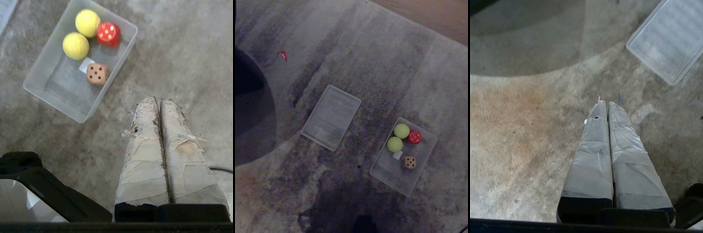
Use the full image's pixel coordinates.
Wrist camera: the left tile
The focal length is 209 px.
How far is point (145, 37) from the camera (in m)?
0.566
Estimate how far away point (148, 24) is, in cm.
56.5
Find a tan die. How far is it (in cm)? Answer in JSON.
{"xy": [97, 73], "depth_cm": 52.1}
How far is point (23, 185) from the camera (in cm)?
32.9
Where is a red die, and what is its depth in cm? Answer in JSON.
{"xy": [108, 33], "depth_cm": 51.7}
